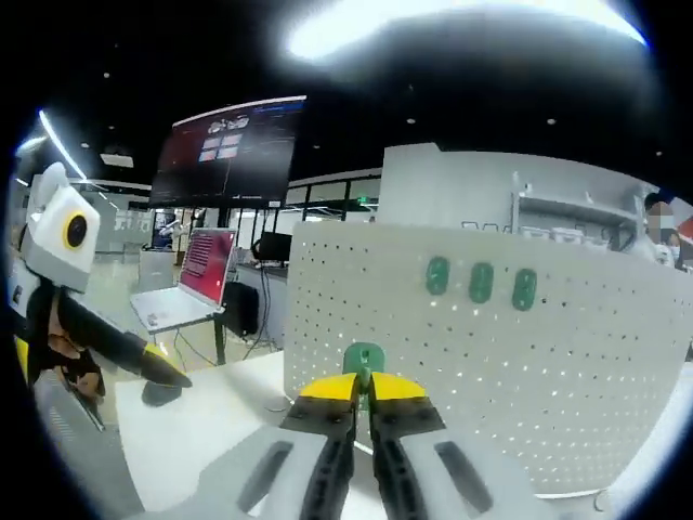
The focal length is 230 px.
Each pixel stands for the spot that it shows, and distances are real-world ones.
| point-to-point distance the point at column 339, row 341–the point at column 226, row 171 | 566 millimeters. |
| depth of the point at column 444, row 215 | 2596 millimeters. |
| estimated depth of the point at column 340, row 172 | 4169 millimeters. |
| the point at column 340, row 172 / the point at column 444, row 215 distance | 2416 millimeters. |
